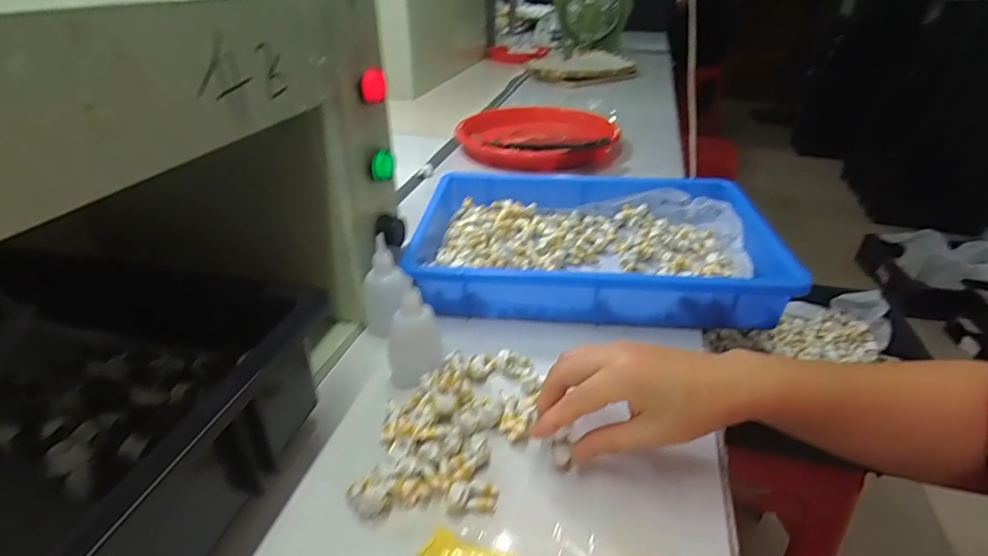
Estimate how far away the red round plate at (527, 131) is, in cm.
90.7
